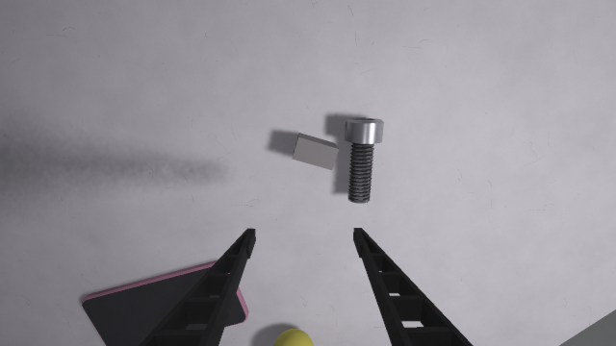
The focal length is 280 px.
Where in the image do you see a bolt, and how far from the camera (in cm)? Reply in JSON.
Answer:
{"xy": [362, 155], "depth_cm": 22.7}

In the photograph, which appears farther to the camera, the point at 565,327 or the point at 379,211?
the point at 565,327

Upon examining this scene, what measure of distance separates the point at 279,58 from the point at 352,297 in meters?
0.245

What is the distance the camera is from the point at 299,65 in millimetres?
230

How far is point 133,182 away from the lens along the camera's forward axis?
9.99 inches

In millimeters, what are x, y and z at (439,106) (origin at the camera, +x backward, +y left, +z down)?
(-242, -114, -58)

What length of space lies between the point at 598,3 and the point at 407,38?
0.153 meters

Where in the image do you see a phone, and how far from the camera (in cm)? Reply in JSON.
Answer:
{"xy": [148, 306], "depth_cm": 28.1}

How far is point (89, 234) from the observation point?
267 mm

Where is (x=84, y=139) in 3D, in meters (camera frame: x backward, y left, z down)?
(-0.242, 0.194, -0.029)

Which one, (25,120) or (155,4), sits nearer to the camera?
(155,4)

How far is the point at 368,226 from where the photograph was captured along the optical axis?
0.892 ft

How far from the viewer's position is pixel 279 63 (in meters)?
0.229

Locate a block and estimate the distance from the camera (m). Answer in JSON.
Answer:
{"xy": [315, 151], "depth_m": 0.221}

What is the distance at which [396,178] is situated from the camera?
10.20 inches

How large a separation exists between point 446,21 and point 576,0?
104mm

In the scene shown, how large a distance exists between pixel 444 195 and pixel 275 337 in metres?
0.233

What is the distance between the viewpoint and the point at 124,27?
8.63 inches

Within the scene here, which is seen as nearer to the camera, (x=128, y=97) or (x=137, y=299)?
(x=128, y=97)

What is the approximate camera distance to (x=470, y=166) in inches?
10.15
